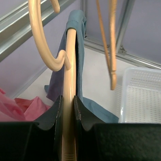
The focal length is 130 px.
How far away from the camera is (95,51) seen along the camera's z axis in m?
0.83

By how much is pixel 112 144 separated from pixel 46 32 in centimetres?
70.7

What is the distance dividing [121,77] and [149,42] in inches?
9.36

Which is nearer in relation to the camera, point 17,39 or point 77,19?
point 17,39

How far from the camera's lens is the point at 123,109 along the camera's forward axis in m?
0.51

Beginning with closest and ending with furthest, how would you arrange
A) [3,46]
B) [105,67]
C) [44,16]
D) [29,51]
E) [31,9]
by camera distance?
[31,9] < [3,46] < [44,16] < [29,51] < [105,67]

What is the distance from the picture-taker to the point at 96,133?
0.04 meters

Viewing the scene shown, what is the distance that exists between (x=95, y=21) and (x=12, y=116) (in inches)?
28.65

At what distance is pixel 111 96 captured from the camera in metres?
0.66

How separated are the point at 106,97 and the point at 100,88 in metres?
0.06

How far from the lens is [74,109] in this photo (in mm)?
108

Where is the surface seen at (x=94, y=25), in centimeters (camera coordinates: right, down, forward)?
(8.9, -35.9, 87.6)

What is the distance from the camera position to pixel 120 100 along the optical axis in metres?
0.65

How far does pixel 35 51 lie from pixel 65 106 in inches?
23.60

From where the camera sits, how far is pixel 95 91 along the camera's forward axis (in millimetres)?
674

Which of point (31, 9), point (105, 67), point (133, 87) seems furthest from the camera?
point (105, 67)

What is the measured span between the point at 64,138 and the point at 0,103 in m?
0.33

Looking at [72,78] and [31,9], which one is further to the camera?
[72,78]

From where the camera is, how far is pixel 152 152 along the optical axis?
31mm

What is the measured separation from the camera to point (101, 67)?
29.98 inches

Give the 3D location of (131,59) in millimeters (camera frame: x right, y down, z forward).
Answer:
(283, -119, 762)

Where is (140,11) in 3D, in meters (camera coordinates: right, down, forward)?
(0.281, -0.325, 0.641)

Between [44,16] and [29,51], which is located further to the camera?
[29,51]
